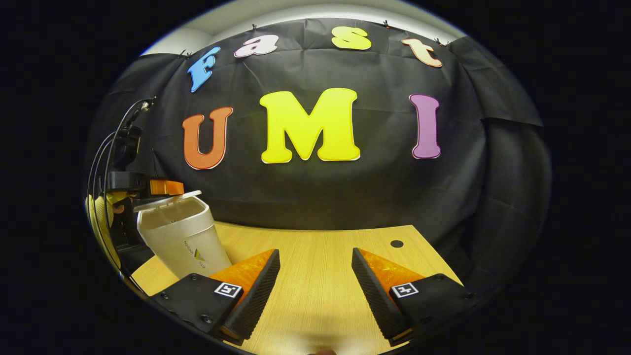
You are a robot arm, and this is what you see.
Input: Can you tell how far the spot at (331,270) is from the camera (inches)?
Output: 17.4
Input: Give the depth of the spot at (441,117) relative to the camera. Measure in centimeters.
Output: 48.1
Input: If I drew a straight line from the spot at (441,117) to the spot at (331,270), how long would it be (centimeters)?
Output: 84.3
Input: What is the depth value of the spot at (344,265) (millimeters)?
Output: 462
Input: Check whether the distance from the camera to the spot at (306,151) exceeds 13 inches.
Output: yep
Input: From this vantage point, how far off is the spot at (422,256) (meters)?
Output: 0.431
